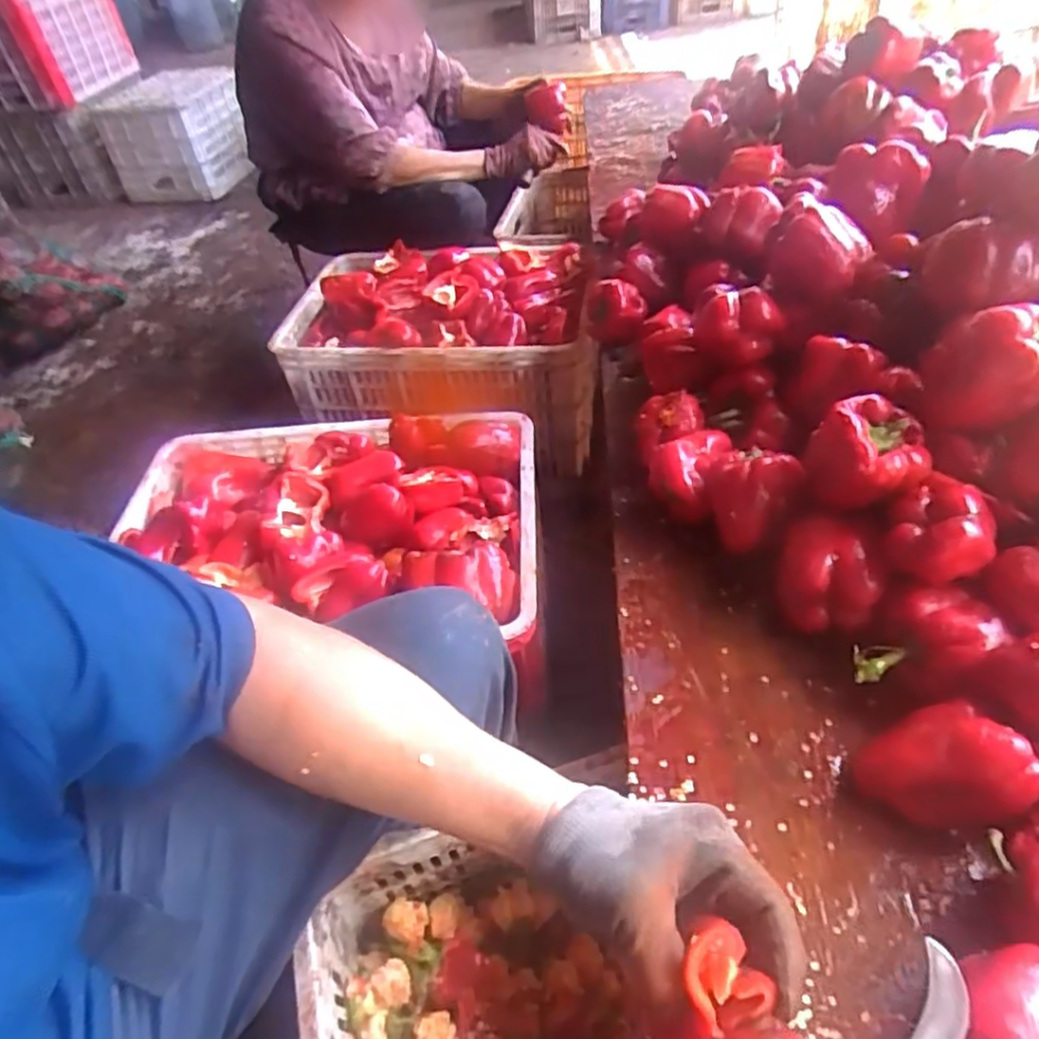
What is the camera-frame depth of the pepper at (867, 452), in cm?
53.9
